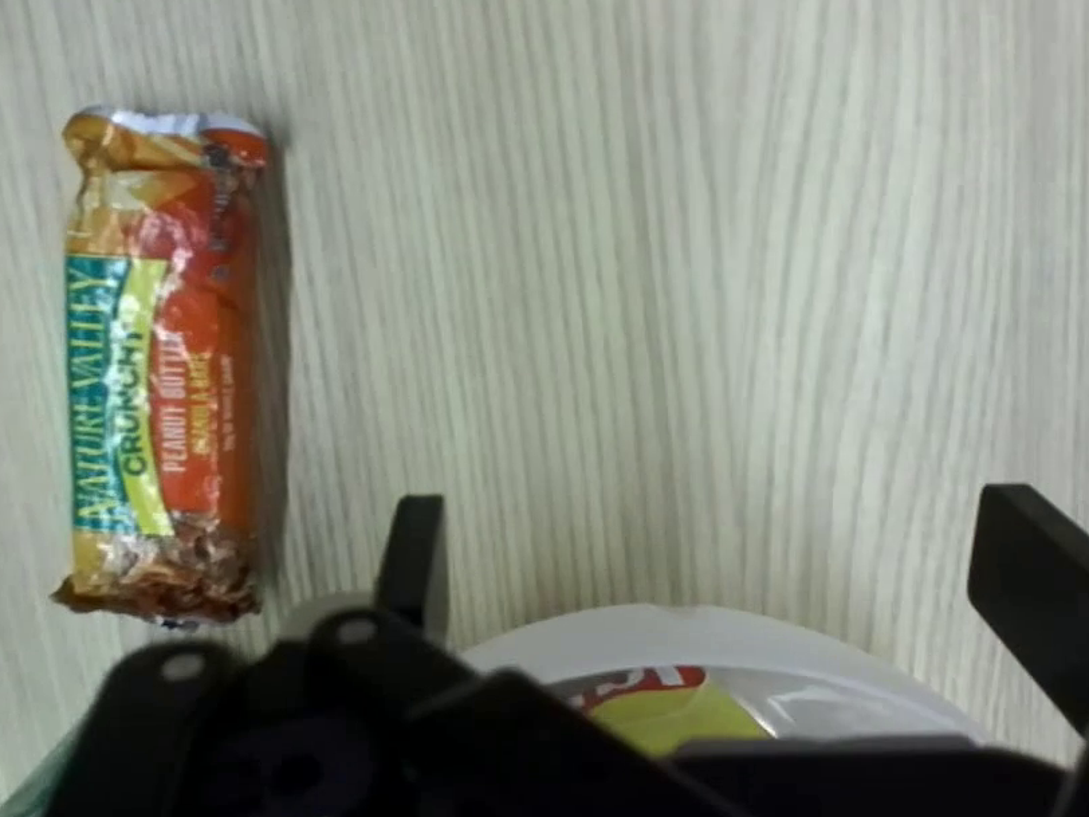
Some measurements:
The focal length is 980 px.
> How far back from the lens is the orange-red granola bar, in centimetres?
22.6 cm
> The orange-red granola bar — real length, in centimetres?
12.1 cm
